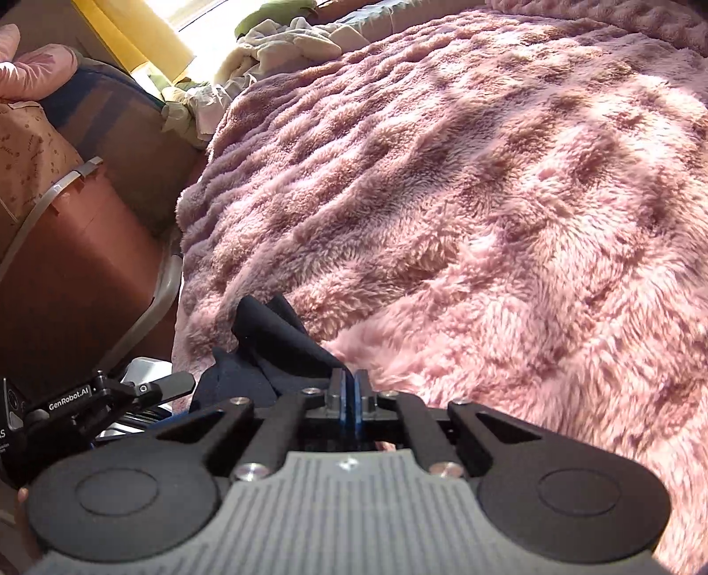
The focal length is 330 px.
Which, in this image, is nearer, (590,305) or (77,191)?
(590,305)

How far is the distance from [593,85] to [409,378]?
1.171 feet

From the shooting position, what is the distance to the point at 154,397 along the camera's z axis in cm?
19.4

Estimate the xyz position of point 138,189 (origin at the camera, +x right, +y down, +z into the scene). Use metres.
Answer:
(-0.652, -0.332, 0.833)

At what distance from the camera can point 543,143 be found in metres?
0.213

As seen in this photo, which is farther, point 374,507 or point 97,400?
point 97,400

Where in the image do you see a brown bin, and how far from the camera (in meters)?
[67, 283], 0.539 meters

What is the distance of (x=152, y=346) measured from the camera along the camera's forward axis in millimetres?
666

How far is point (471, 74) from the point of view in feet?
1.108

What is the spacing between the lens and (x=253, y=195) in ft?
1.283

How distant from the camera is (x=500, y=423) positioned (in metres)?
0.074

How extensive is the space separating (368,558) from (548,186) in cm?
22.6

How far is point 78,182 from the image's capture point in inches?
21.89

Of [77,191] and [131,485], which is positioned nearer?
[131,485]

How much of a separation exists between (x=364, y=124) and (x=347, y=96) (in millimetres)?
146

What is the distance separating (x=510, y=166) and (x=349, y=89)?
0.399m

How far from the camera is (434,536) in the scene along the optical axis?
1.56 inches

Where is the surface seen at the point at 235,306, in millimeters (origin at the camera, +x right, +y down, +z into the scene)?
(-99, 8, 277)
